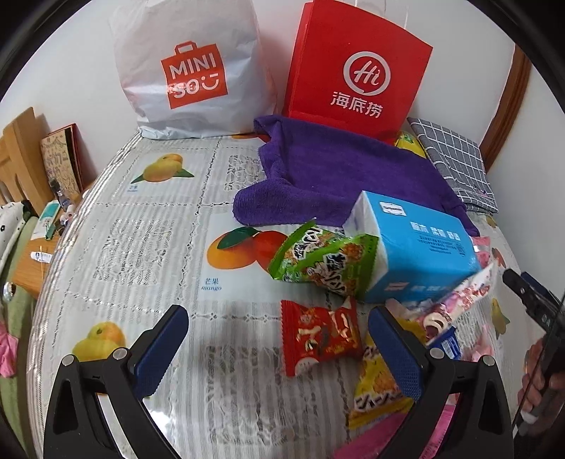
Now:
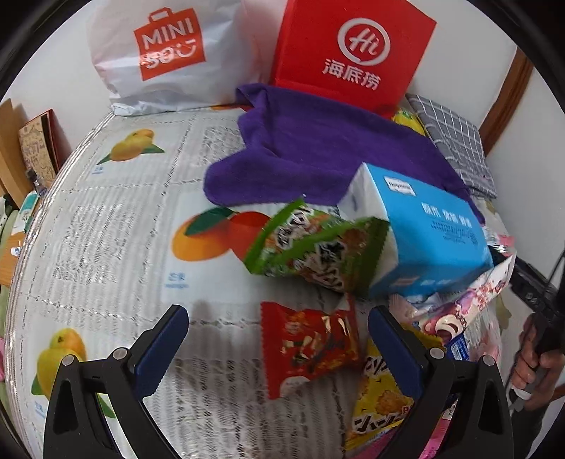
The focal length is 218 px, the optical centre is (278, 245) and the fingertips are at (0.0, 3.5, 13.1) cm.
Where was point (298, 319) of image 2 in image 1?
[310, 313]
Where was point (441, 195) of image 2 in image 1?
[431, 214]
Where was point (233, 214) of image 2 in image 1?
[257, 233]
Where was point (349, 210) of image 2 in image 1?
[351, 229]
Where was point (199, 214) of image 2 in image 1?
[229, 231]
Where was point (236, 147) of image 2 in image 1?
[257, 175]
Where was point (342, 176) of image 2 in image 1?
[346, 202]
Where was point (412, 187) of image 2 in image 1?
[403, 209]
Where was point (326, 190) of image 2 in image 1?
[333, 213]
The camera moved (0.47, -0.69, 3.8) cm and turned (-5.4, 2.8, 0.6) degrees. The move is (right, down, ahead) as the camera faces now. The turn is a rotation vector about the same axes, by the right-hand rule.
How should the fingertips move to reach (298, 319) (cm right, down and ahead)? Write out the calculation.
Match in image 1: (310, 313)
Lens distortion: small
With the camera's turn undone = (310, 313) rotated by (5.4, -2.8, -0.6) degrees = (299, 290)
Disparity in y = 290 - 319 = -29 px
Pixels from centre = 290 - 245 = 45 px
Depth = (focal length × move down - pixels from centre × move ahead) / disparity = (218 × (-0.69) - 45 × 3.8) / (-29) = (-150.42 - 171) / (-29) = -321.42 / (-29) = 11.1 cm
Right of the camera ≈ 1.1 cm
Down from the camera ≈ 3.9 cm
Offset = (right, down, depth) - fingertips = (1.1, 3.9, 11.1) - (0.0, 3.5, 13.1) = (1.1, 0.4, -2.0) cm
Between the fingers? yes
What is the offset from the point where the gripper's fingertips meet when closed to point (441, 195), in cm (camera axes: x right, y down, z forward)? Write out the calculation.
Match in image 1: (431, 214)
Lens distortion: too large to triangulate
Depth ≈ 15.4 cm
Right of the camera ≈ 14.9 cm
Down from the camera ≈ -4.6 cm
Offset = (right, down, depth) - fingertips = (14.9, -4.6, 15.4) - (0.0, 3.5, 13.1) = (14.9, -8.1, 2.3) cm
Between the fingers? no
